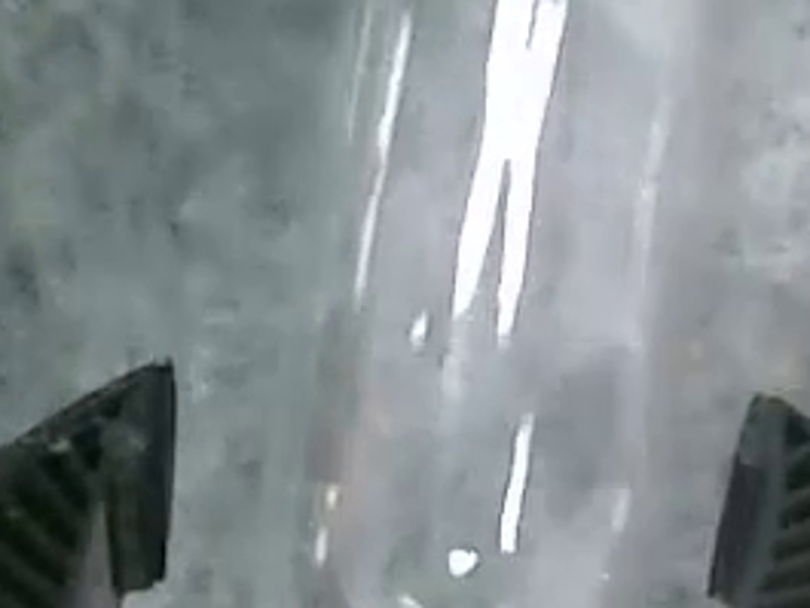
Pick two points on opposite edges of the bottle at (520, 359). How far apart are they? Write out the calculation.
Real size ≈ 4.5 cm
Edge pixels: (322, 325), (663, 384)
Size in pixels = √((663 - 322)² + (384 - 325)²) = 346 px
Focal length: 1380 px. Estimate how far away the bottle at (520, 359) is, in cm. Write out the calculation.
Depth = focal length × real size / size in pixels = 1380 × 4.5 / 346 = 17.9 cm
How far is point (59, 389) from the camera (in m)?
0.166
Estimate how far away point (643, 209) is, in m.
0.178
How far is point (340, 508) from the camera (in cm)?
17.1
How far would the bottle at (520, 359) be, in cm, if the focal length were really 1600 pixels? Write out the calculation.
Depth = focal length × real size / size in pixels = 1600 × 4.5 / 346 = 20.8 cm
